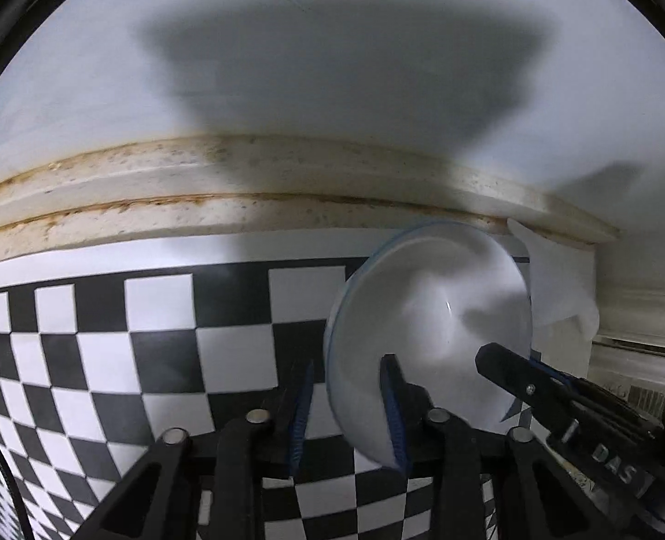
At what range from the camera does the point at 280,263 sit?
0.153 metres

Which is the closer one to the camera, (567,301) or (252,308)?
(252,308)

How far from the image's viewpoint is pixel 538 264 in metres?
0.195

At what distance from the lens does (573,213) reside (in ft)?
0.653

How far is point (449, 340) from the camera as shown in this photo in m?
0.151

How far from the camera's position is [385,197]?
0.171 m

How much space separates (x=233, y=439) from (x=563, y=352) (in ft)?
1.043

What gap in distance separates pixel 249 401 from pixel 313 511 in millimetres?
107

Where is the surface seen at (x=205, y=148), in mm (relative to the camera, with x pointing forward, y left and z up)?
(125, 66, 63)

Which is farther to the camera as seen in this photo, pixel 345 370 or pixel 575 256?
pixel 575 256

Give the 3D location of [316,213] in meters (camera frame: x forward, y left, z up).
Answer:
(0.160, 0.009, 0.033)

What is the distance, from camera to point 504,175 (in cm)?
16.9

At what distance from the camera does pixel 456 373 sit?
0.145 meters

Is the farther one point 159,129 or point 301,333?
point 301,333

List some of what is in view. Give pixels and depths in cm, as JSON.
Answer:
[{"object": "counter", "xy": [113, 344], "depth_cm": 12.5}, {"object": "ledge", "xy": [205, 197], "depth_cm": 14.4}]

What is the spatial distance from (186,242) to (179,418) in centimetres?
10.4

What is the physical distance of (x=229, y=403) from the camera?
0.142 metres

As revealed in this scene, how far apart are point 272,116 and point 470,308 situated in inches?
5.75
